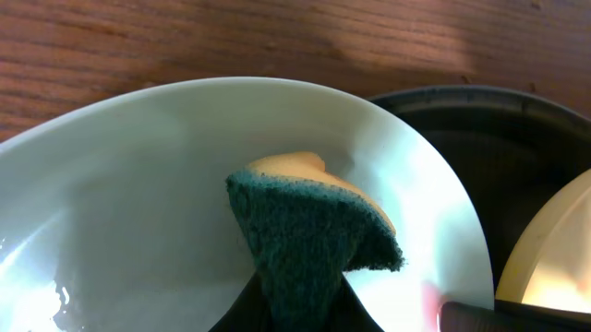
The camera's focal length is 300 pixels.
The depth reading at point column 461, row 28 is 15 cm.
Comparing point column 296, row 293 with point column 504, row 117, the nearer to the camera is point column 296, row 293.
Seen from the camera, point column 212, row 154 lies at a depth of 11 cm.
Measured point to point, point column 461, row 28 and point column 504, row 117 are 5 cm apart.
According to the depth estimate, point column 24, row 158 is 8 cm from the camera.
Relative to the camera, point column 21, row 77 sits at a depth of 10 cm.
